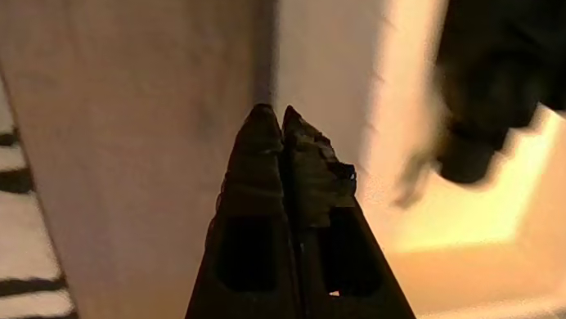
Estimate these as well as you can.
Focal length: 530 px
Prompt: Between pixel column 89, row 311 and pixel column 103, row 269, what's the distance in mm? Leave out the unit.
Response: 89

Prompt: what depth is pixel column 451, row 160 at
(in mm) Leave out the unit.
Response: 360

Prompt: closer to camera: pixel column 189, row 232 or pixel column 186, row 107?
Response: pixel column 186, row 107

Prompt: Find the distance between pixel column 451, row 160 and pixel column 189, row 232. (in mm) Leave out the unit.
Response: 502

